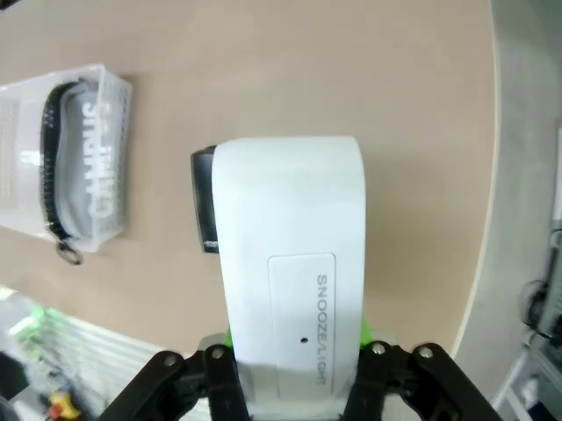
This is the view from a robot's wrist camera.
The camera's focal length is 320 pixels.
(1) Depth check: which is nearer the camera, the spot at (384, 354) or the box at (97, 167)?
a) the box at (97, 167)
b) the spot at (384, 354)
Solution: b
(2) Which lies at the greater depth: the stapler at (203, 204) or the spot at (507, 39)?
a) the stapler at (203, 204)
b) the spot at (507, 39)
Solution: b
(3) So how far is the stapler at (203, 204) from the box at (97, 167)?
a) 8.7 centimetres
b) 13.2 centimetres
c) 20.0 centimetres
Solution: b
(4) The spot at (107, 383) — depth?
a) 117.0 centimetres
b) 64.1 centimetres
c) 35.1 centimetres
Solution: b
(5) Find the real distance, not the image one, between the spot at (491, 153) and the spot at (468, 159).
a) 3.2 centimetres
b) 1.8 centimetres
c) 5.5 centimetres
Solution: a
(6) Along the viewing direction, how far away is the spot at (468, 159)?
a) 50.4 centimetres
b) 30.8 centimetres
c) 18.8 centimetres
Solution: b
